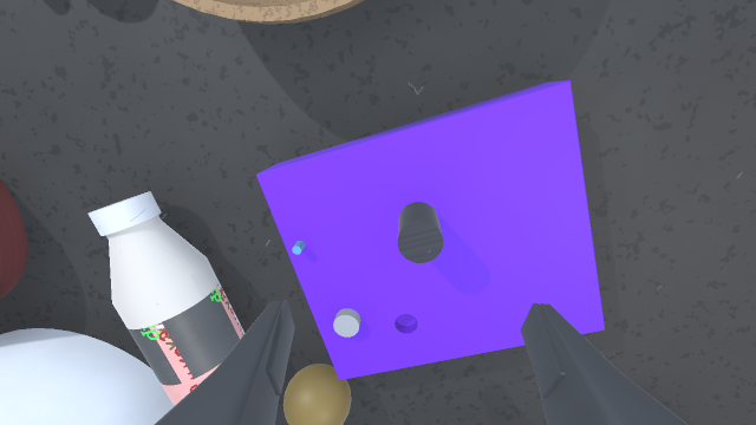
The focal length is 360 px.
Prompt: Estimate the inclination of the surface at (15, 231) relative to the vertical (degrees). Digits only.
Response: 7

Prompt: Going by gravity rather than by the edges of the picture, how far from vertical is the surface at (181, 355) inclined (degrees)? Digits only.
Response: 69

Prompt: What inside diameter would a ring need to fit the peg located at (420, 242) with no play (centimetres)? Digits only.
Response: 2

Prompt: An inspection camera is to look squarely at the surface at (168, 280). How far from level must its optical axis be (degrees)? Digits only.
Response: 39

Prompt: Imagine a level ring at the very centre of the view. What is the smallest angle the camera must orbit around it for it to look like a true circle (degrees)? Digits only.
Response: 19

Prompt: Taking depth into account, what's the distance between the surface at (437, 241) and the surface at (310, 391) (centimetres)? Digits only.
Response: 13

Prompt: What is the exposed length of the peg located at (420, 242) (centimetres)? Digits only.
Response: 3

